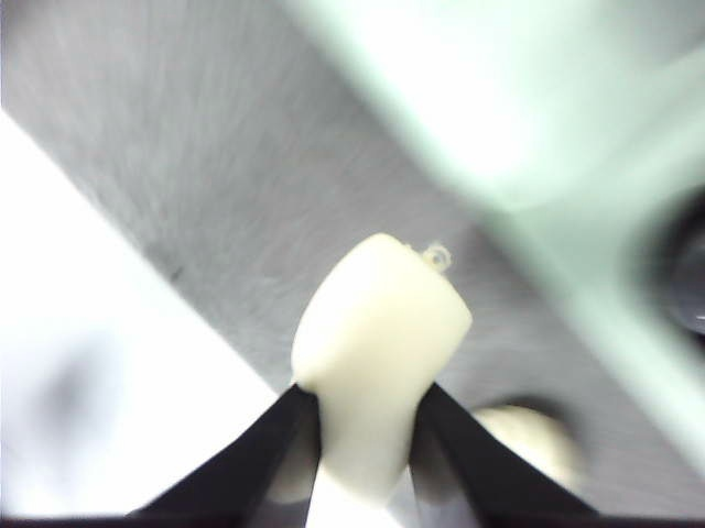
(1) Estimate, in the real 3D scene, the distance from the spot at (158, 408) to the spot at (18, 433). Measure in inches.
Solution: Estimated: 4 inches.
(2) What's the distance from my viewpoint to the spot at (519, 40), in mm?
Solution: 168 millimeters.
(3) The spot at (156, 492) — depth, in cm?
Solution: Close to 30 centimeters.
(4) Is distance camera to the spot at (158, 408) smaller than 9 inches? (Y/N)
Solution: N.
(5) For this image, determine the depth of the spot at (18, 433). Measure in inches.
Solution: Somewhere near 12 inches.
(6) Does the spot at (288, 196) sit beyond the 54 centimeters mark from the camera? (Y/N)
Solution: N.
